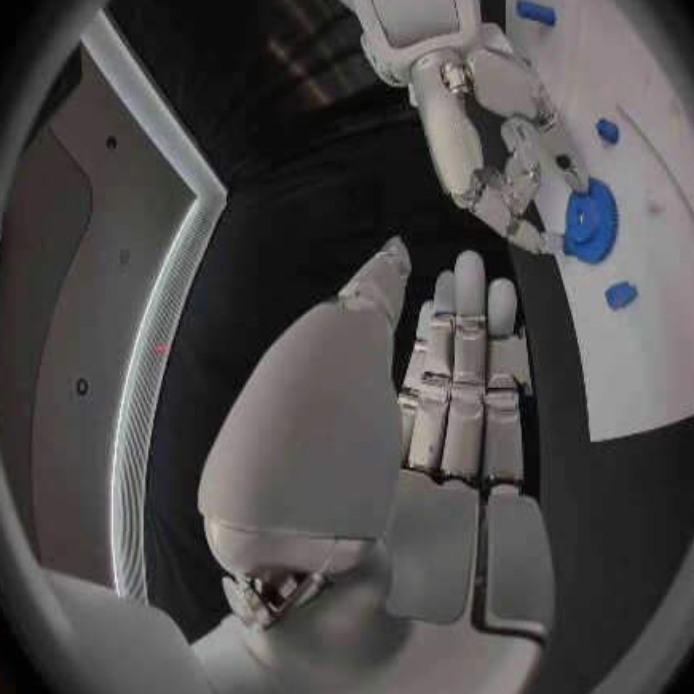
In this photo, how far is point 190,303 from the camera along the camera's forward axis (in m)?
1.10

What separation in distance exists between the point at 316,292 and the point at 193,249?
102.1cm

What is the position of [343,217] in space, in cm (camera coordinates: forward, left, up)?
(88.3, 1.9, 45.3)

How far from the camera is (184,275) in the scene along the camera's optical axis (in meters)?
1.11

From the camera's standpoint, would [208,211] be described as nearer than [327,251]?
No

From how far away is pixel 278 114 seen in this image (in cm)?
103.1

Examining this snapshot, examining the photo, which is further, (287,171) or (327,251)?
(287,171)

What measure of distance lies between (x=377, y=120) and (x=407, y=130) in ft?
0.65

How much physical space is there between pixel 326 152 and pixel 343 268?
0.81 meters

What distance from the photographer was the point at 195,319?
1.03 m

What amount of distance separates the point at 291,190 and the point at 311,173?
14.6 cm

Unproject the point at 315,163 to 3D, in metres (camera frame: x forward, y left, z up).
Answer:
(1.121, 0.207, 0.884)

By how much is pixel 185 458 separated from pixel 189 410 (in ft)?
0.59

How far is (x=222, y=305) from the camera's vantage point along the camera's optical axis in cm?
97.9

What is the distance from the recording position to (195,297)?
1.10m

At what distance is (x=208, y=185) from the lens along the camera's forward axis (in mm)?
1193

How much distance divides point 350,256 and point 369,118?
868 millimetres

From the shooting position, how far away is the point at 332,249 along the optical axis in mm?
843

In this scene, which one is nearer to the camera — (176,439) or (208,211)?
(176,439)

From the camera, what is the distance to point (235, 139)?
111.2 cm

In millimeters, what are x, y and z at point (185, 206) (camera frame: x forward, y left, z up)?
(1074, 1063, 717)
